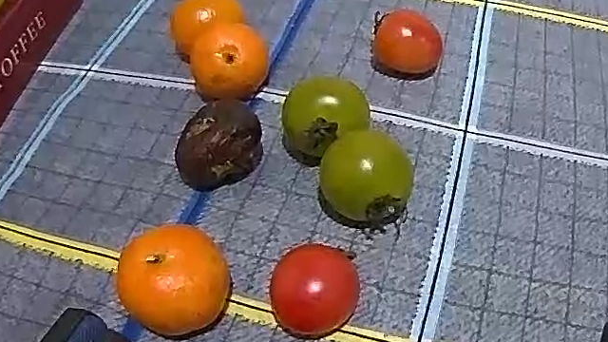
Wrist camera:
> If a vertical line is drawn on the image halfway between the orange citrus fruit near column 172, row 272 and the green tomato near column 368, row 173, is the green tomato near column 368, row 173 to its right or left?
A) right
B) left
A
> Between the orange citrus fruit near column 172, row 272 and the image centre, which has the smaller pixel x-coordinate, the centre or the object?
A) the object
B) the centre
A
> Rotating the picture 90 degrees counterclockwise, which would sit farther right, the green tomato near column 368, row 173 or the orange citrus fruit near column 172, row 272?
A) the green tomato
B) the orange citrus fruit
B
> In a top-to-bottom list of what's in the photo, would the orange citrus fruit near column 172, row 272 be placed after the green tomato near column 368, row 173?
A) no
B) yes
B
